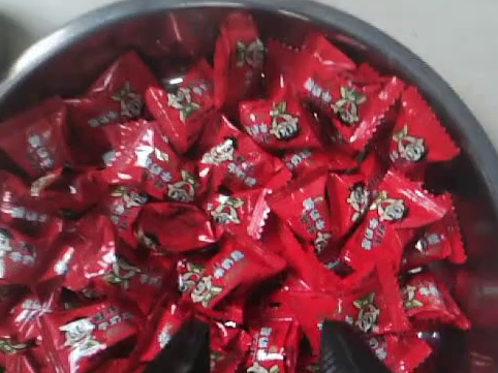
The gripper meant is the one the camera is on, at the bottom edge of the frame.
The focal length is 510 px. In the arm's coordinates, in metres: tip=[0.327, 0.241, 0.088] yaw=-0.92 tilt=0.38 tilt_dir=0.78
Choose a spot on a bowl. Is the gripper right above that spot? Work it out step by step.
Bowl: at (486, 305)
Where the gripper would land: (273, 304)
Offset right in the image ≈ 0.083 m
Offset up in the image ≈ 0.002 m
Image right, in the arm's axes = (cos(yaw), sin(yaw)) = (cos(-0.92), sin(-0.92)) = (0.606, -0.796)
Image up, in the arm's axes = (-sin(yaw), cos(yaw)) = (0.796, 0.606)
Move = offset right · image right + offset up · image up = 0.083 · (0.606, -0.796) + 0.002 · (0.796, 0.606) = (0.052, -0.065) m
Goal = tip + move = (0.327, 0.241) + (0.052, -0.065) = (0.379, 0.176) m
Distance to move = √(0.052² + (-0.065)²) = 0.083 m
Lined up (within 0.02 m)? 0.083 ≥ 0.02, so no
